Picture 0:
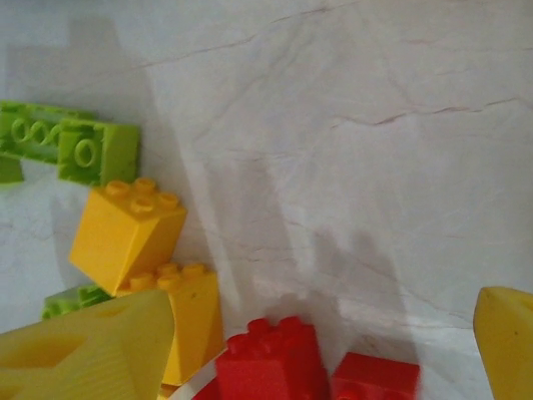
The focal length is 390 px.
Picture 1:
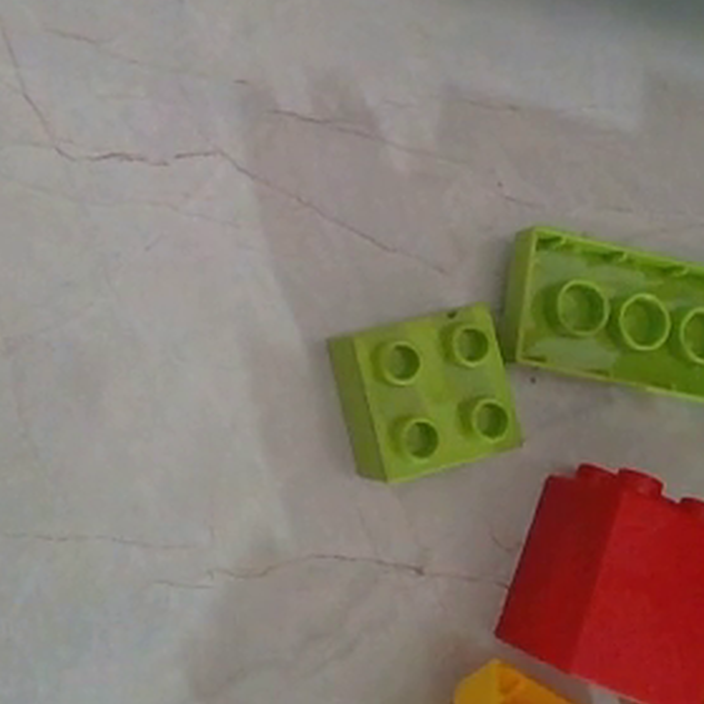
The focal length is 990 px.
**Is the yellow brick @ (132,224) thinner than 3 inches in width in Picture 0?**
Yes

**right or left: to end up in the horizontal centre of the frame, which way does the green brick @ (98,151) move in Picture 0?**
Right

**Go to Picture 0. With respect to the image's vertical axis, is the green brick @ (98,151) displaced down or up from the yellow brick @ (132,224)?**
Up

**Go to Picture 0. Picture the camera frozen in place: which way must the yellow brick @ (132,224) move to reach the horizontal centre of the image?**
Right

